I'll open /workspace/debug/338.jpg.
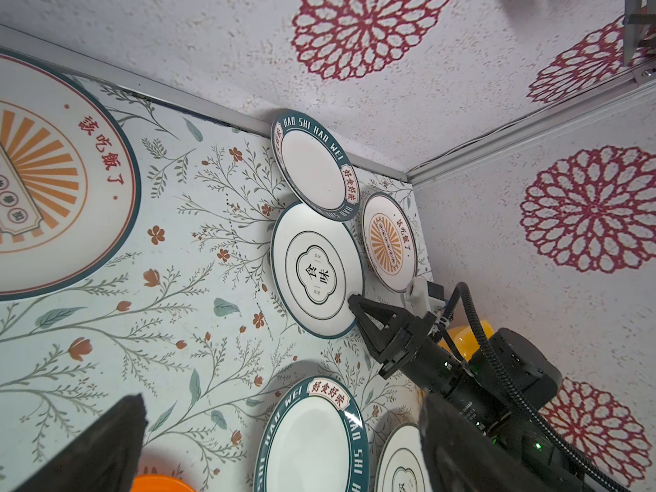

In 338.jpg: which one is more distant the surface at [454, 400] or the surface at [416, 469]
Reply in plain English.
The surface at [416, 469] is further away.
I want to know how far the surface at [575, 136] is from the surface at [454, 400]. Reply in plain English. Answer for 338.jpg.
Somewhere around 538 mm.
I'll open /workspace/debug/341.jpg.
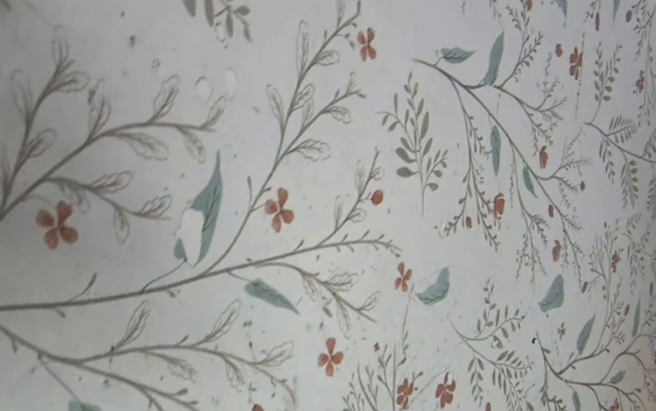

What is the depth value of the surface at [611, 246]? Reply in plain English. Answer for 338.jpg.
About 598 mm from the camera.
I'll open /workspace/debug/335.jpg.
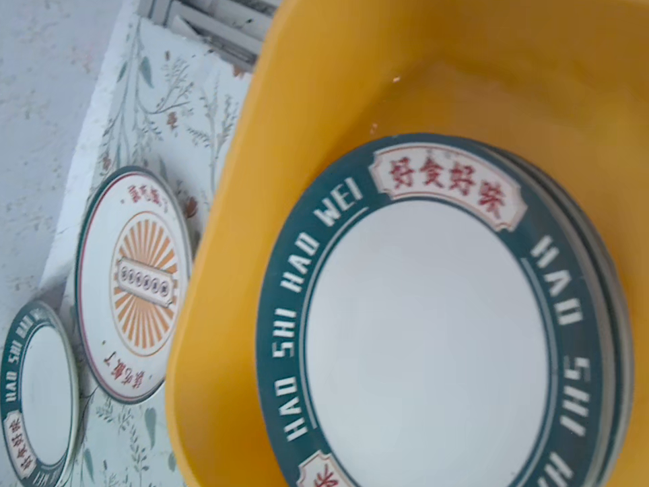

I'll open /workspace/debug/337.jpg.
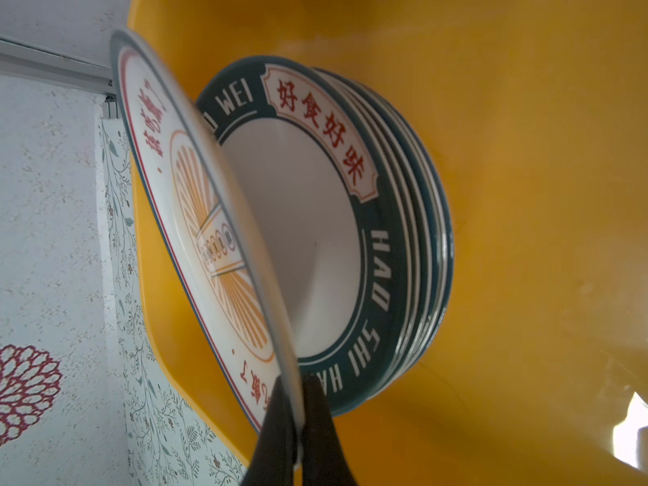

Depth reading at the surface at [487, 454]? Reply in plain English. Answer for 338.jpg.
73 mm.
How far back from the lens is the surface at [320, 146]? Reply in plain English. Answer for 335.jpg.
Roughly 237 mm from the viewpoint.
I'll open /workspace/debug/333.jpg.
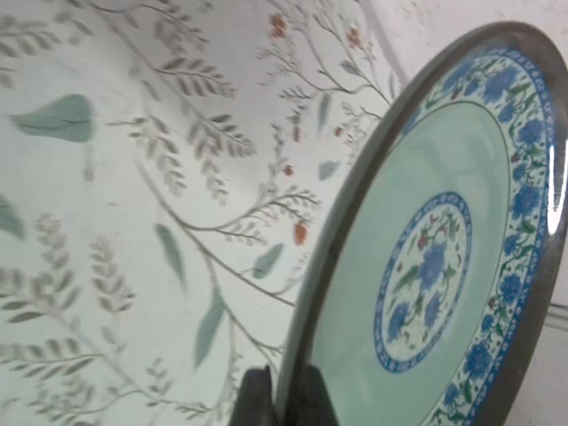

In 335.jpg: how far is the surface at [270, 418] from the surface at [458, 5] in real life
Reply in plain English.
My estimate is 196 mm.
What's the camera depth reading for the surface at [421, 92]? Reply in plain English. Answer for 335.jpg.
232 mm, roughly.
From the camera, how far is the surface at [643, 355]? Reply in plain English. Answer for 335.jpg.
Roughly 156 mm from the viewpoint.
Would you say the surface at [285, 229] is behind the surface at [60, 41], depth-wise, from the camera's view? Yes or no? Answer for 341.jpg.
Yes
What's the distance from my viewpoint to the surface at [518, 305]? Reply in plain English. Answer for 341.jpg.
Somewhere near 351 mm.
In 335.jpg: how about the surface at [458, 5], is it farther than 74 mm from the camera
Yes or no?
Yes
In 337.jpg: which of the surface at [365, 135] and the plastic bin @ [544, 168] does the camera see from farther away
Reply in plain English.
That's the plastic bin @ [544, 168].
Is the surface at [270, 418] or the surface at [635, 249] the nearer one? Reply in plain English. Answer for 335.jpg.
I'd say the surface at [635, 249].
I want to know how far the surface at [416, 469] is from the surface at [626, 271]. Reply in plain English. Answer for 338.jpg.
My estimate is 473 mm.
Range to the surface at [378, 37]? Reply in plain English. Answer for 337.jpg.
138 mm or so.
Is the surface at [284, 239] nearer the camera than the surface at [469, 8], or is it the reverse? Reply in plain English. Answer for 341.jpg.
Going with the surface at [284, 239].
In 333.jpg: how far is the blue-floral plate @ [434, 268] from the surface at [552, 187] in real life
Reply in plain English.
approx 56 mm
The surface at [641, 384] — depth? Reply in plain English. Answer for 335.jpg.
155 mm.
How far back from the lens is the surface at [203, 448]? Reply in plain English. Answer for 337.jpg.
Around 341 mm.
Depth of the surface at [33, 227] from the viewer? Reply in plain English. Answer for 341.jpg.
122 mm, roughly.
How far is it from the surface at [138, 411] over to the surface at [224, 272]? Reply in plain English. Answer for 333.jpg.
My estimate is 72 mm.
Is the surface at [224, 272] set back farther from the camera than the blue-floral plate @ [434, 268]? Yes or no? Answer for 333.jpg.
Yes
